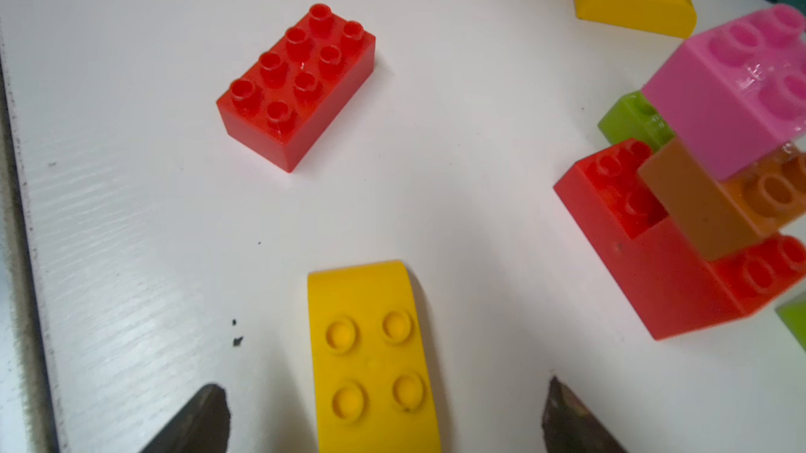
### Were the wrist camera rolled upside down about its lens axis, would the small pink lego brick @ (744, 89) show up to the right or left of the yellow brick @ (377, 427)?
left

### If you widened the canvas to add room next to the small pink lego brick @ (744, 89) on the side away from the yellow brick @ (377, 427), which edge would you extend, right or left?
right

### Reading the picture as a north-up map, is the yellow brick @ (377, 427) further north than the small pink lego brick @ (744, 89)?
no

